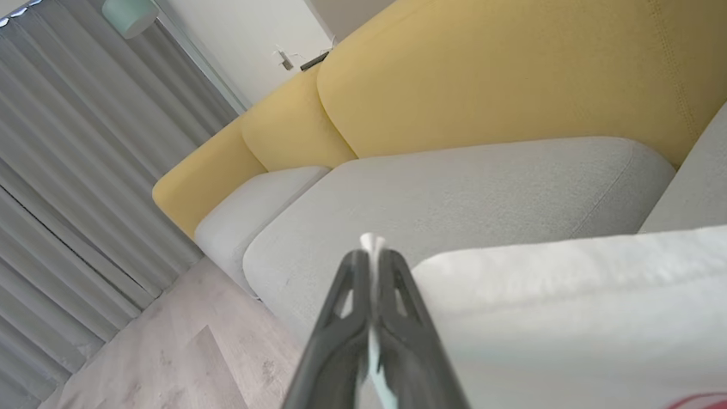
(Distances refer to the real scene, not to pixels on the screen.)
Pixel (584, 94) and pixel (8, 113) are 11.3 feet apart.
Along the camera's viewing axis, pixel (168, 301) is 9.4 feet out.
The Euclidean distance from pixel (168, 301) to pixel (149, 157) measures 3.6 feet.
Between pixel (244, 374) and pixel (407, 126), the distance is 3.3 feet.
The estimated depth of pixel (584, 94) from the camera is 2.3 feet.
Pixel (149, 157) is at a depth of 10.4 feet.
